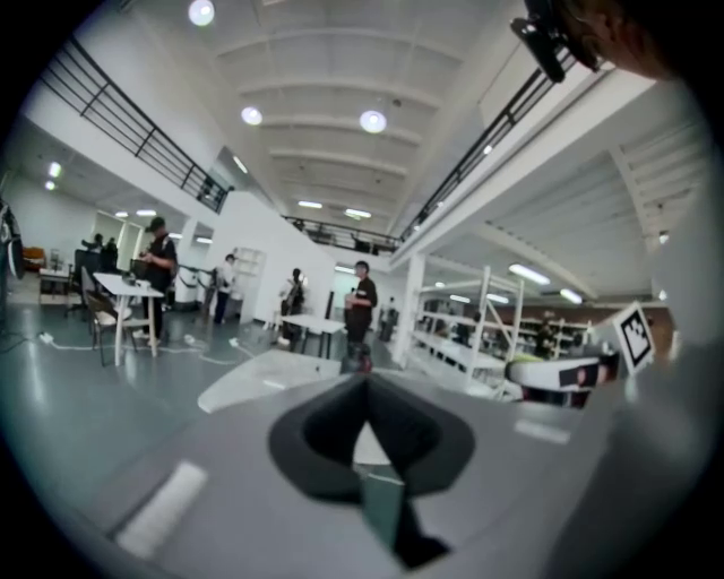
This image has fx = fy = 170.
(1) Not the pixel distance, the real one: how far is the point at 390,193 from the point at 283,166 (m)? Tell me briefly.
Solution: Just about 4.87 m.
(2) Not the pixel distance, the real one: how far is the point at 207,259 from the point at 382,361 (m)? Tell me briefly.
Solution: Just about 5.40 m.
(3) Not the pixel distance, the real one: how far is the point at 354,328 from the point at 229,252 (m)? Tell me briefly.
Solution: Just about 4.21 m.
(4) What distance is the point at 354,328 from the camera at (m)? Answer in a sentence.
Solution: I'd say 2.31 m.
(5) Am I right that the point at 229,252 is closer to the camera than the point at 390,193, or not? Answer yes or no.
Solution: yes
(6) Does the point at 207,259 appear closer to the camera than the point at 283,166 in this picture? Answer yes or no.
Solution: yes
(7) closer to camera: the point at 436,365 or the point at 382,361? Answer in a sentence.
Solution: The point at 436,365 is nearer the lens.
